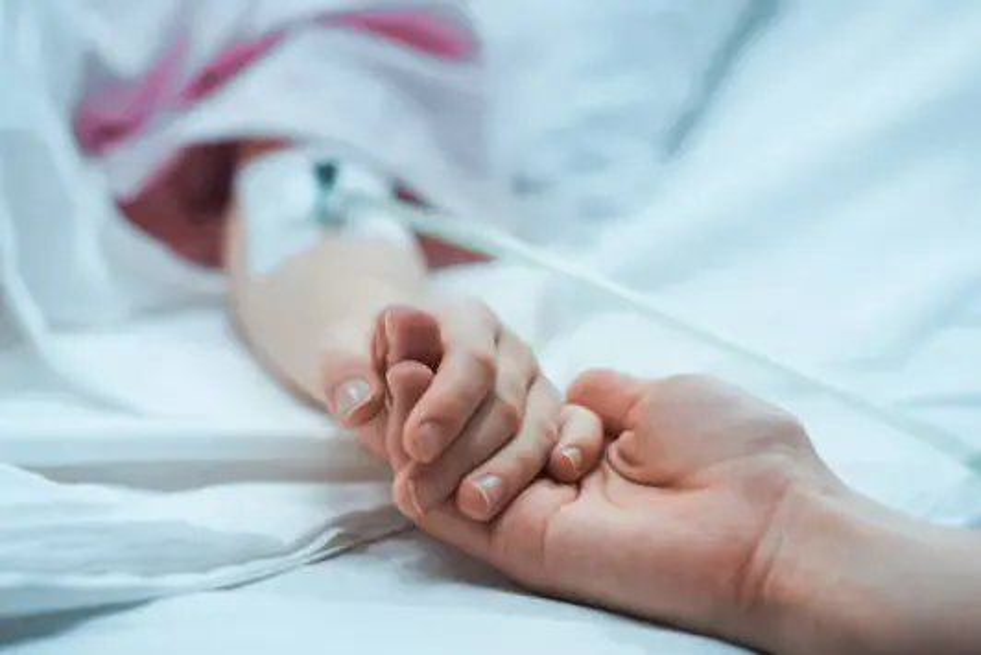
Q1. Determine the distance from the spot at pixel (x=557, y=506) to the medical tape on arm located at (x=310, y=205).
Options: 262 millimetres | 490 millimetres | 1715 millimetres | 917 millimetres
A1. 262 millimetres

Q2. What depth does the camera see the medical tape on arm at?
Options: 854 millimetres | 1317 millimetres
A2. 854 millimetres

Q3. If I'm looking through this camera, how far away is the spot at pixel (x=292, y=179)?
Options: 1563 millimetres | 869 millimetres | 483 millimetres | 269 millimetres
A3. 869 millimetres

